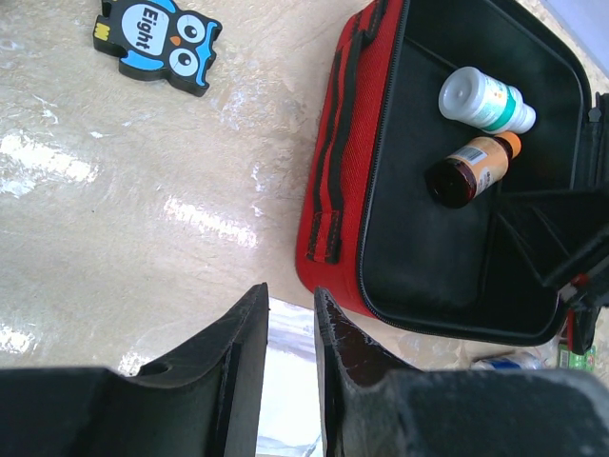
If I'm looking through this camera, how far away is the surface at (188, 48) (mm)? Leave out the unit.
236

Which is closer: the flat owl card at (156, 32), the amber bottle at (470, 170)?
flat owl card

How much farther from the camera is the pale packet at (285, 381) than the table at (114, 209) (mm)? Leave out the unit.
47

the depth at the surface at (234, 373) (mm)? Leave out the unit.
84

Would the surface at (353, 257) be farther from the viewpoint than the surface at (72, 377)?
Yep.

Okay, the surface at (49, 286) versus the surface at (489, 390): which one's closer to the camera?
surface at (489, 390)

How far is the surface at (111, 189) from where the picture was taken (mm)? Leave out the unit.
232

